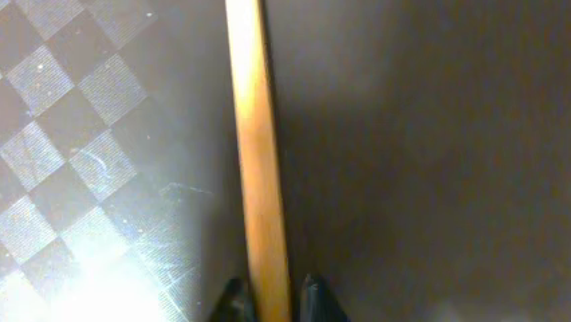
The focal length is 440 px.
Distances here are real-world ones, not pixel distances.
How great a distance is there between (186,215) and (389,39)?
6.0cm

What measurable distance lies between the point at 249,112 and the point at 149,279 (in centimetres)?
4.5

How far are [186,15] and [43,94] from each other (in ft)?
0.126

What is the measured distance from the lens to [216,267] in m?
0.100

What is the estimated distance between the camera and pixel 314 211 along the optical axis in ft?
0.323

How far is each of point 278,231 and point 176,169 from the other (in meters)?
0.027

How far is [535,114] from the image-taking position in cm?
9.5

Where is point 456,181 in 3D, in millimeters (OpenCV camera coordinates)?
(38, 5, 96)

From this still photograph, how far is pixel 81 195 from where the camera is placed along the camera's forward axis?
10.1cm

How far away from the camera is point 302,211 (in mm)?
98

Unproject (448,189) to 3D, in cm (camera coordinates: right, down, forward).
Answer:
(3.6, 0.6, 9.7)

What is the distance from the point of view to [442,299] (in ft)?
0.321

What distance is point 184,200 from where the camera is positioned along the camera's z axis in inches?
3.92

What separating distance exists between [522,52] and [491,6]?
0.012m

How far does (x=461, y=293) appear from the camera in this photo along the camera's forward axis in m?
0.098

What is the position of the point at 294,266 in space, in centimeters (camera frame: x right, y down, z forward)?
(0.2, 2.4, 9.9)

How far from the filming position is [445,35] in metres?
0.095

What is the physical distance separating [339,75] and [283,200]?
1.20 inches
